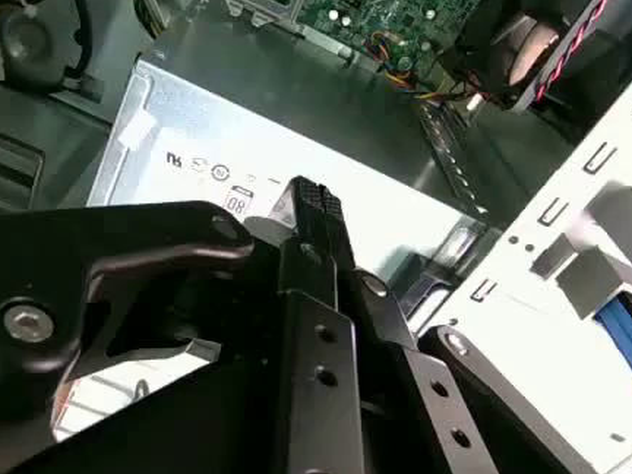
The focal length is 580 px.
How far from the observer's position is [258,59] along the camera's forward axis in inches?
9.88

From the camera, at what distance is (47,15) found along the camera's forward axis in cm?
31.9

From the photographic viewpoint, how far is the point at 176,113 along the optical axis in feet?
0.647

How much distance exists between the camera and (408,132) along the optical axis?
0.898 feet

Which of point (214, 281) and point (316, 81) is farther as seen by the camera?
point (316, 81)

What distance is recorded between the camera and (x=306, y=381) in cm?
7.9

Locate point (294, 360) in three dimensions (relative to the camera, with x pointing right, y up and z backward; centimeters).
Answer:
(-0.3, -1.8, -8.2)

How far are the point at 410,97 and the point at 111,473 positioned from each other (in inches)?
11.72

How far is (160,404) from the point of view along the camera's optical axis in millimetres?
75

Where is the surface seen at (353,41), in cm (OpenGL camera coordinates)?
(2.0, 10.6, -32.1)

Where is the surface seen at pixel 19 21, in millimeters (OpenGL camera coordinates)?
(-169, 124, -319)

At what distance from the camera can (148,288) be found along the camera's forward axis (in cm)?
10.0

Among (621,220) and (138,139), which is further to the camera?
(621,220)

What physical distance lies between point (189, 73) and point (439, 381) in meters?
0.145

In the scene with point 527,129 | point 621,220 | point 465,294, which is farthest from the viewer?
point 621,220

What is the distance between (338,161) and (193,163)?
0.170ft

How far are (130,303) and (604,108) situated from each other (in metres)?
0.159

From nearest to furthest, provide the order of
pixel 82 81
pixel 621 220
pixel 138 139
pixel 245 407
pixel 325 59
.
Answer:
pixel 245 407
pixel 138 139
pixel 325 59
pixel 82 81
pixel 621 220

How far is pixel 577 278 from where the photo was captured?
1.360 ft

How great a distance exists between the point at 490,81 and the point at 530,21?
0.114ft

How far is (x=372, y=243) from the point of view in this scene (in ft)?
0.741

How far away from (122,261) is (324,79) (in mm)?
204

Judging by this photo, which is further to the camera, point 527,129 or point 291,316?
point 527,129
